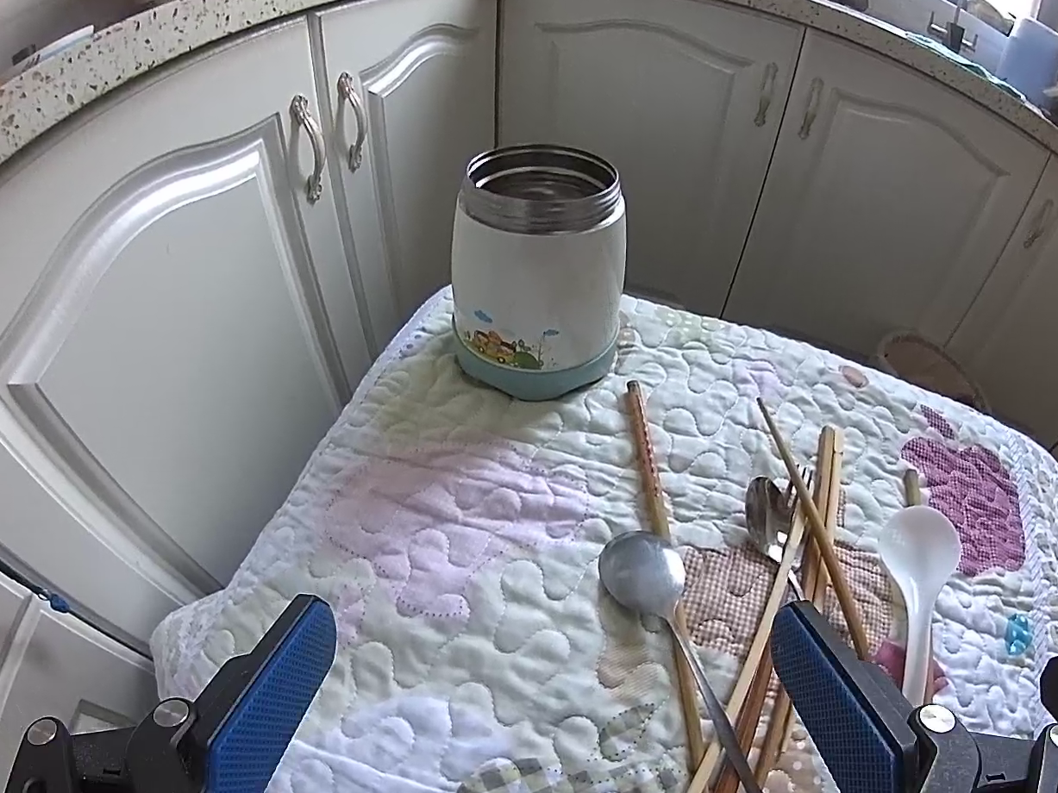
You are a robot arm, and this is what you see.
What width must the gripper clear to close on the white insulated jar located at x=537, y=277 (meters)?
approx. 0.095m
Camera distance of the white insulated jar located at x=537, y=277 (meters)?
approx. 0.253m
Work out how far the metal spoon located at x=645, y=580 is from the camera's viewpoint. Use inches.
approx. 9.8in
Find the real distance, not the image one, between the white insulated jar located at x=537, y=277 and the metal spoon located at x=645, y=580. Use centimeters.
approx. 15.8cm
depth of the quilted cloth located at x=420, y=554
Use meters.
approx. 0.255m
